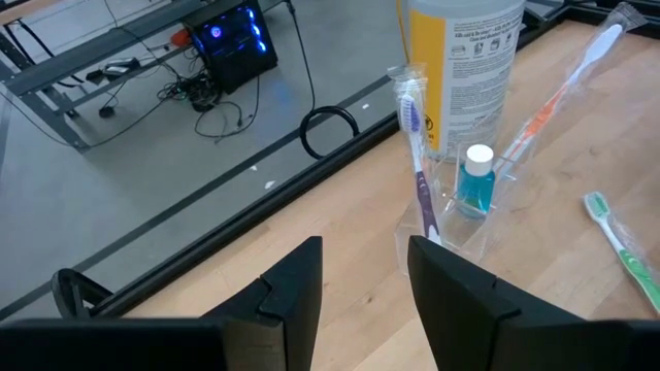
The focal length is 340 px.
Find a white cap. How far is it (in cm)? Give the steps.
Pixel: (480, 153)
Opposite edges: (477, 175), (481, 144)
Apparent size = √((481 - 477)² + (175 - 144)²) = 31 px
True size ≈ 2.9 cm
Depth = focal length × true size / apparent size = 340 × 2.9 / 31 = 31.8 cm
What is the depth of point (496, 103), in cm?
36.2
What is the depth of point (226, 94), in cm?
234.4
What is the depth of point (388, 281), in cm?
34.4
